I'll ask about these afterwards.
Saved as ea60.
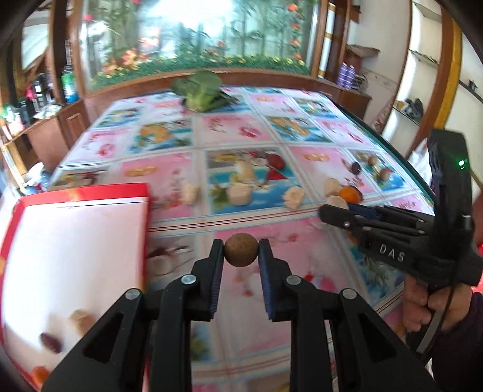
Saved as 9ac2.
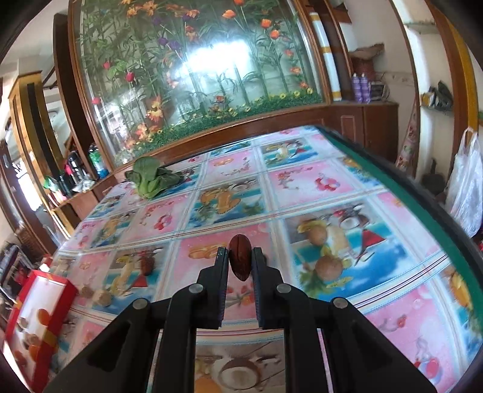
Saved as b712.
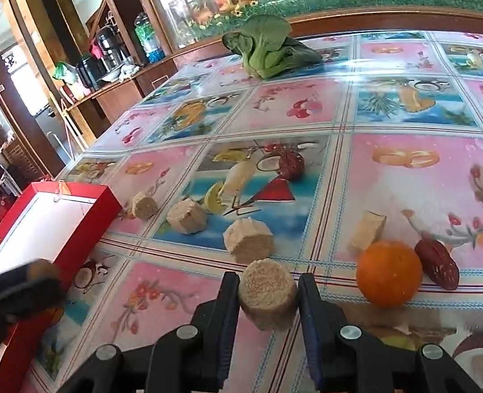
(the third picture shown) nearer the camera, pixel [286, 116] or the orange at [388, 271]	the orange at [388, 271]
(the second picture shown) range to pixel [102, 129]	113.3 centimeters
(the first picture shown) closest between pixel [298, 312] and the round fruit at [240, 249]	pixel [298, 312]
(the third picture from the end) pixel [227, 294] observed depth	14.6 centimeters
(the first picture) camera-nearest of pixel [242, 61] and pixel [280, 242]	pixel [280, 242]
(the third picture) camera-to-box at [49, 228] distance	29.2 centimeters
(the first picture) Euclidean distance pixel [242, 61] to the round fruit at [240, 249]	137.8 centimeters
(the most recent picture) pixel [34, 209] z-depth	35.5 centimeters
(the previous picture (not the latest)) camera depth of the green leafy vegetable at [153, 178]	41.1 centimeters
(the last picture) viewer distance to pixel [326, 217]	16.9 centimeters
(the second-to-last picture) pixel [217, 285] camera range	8.4 centimeters
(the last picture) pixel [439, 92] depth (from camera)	23.1 centimeters
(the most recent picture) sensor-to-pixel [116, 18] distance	124.4 centimeters
